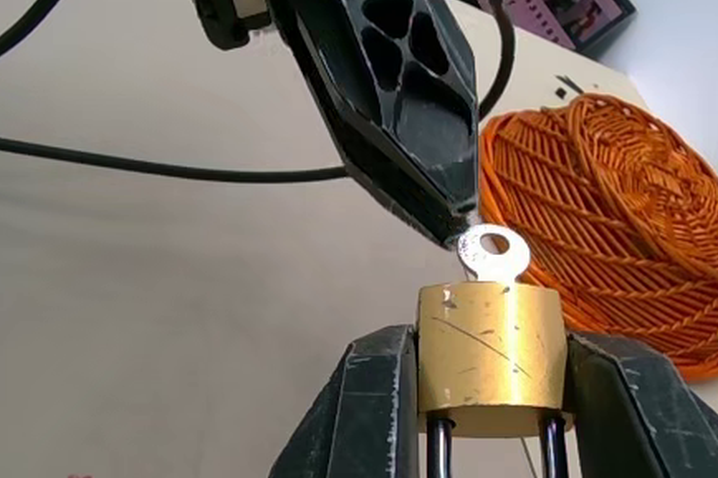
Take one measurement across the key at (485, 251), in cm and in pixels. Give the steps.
True span: about 1.3 cm
Endpoints: (456, 248), (530, 257)
Apparent span = sqrt((530 - 456)^2 + (257 - 248)^2) = 75 px
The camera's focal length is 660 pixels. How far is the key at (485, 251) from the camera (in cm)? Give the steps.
Distance from the camera = focal length * true span / apparent span = 660 * 1.3 / 75 = 11.4 cm
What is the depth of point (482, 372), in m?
0.095
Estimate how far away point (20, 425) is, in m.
0.231
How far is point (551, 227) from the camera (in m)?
0.451
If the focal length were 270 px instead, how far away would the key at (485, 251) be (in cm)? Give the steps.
Distance from the camera = focal length * true span / apparent span = 270 * 1.3 / 75 = 4.7 cm
